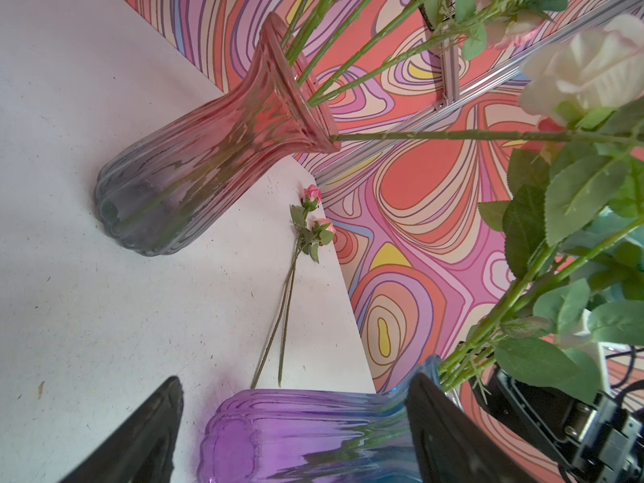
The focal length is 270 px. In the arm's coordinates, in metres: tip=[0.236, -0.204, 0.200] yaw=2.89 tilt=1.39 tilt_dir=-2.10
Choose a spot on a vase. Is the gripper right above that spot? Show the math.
Vase: at (179, 177)
Spot straight below the gripper: (34, 455)
Gap right in the picture ~ -0.031 m (measured parallel to the ground, though from here the point appears right of the landing spot)
Gap up in the picture ~ 0.160 m
Picture right, in the arm's axes = (cos(yaw), sin(yaw)) = (cos(2.89), sin(2.89)) = (-0.969, 0.249)
Picture up, in the arm's axes = (-sin(yaw), cos(yaw)) = (-0.249, -0.969)
Move = gap right * picture right + gap up * picture up = -0.031 * (-0.969, 0.249) + 0.160 * (-0.249, -0.969) = (-0.010, -0.163) m
Goal = tip + move = (0.236, -0.204) + (-0.010, -0.163) = (0.226, -0.367) m
Distance to move = sqrt((-0.010)**2 + (-0.163)**2) = 0.163 m
Lined up (within 0.02 m)? 0.163 >= 0.02, so no
